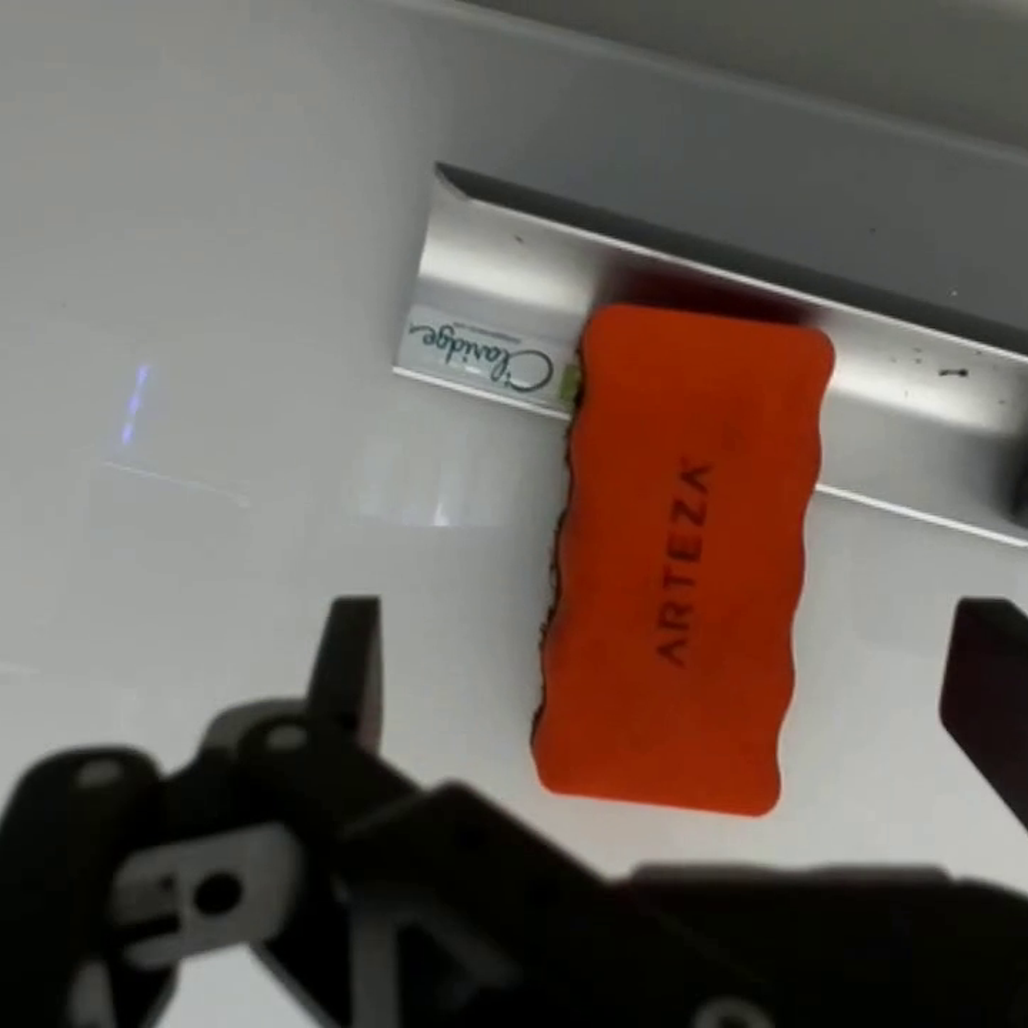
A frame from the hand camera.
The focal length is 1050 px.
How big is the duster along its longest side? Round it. About 4 inches.
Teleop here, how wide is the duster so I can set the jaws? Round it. About 2 inches.
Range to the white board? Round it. About 12 inches.
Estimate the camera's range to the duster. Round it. About 9 inches.
